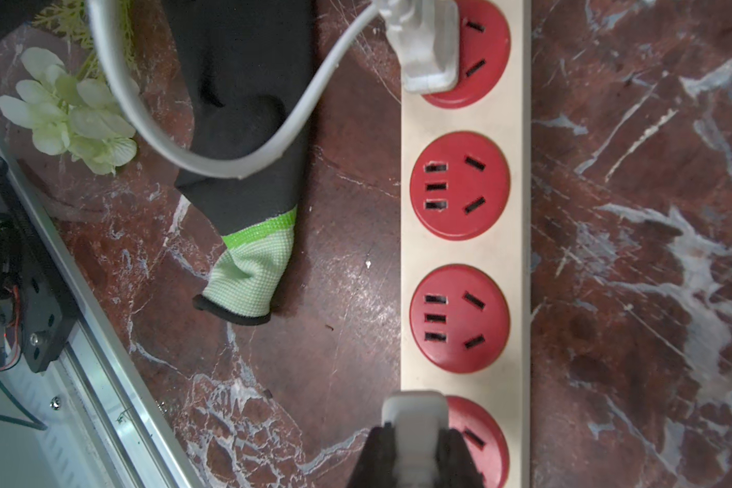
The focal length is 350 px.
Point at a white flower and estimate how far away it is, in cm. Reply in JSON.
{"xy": [67, 113], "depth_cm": 22.2}
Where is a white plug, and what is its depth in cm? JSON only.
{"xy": [422, 37], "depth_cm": 10.3}
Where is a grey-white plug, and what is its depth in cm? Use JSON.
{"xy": [414, 413], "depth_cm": 9.4}
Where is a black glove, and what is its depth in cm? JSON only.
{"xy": [245, 91], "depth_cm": 19.5}
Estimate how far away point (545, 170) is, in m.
0.142
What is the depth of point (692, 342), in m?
0.123
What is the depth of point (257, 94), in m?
0.189
